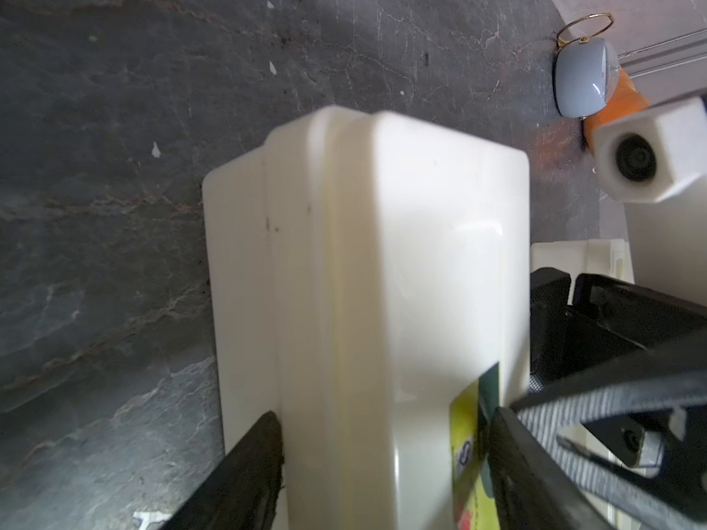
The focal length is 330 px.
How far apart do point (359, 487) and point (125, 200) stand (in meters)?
0.10

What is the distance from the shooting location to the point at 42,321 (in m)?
0.10

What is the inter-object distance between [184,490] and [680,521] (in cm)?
15.9

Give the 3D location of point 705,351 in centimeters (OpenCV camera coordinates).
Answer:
(10.1, 2.4, 8.6)

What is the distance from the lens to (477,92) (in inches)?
9.56

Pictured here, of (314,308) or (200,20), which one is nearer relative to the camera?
(314,308)

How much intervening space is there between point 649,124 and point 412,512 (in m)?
0.14

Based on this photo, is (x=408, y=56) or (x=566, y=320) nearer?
(x=566, y=320)

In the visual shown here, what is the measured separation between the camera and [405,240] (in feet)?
0.21

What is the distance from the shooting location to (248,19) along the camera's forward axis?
12.6 centimetres

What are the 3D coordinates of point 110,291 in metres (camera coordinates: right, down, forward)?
(-0.071, 0.007, 0.105)

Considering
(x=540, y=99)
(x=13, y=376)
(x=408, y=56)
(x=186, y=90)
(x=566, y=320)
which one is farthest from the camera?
(x=540, y=99)

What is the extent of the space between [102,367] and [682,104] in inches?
7.97

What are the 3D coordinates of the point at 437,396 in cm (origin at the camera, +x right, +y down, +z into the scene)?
(1.9, 2.7, 7.2)

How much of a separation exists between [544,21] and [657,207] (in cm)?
33.9

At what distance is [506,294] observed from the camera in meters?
0.09

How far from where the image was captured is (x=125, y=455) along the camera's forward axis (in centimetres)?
11.0

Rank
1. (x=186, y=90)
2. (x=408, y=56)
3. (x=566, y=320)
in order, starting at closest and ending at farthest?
1. (x=186, y=90)
2. (x=566, y=320)
3. (x=408, y=56)

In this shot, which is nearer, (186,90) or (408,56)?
(186,90)

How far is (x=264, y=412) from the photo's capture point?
94mm

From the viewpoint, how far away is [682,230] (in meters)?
0.11

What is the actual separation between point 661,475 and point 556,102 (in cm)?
40.8

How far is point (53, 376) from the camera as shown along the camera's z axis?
9.8cm
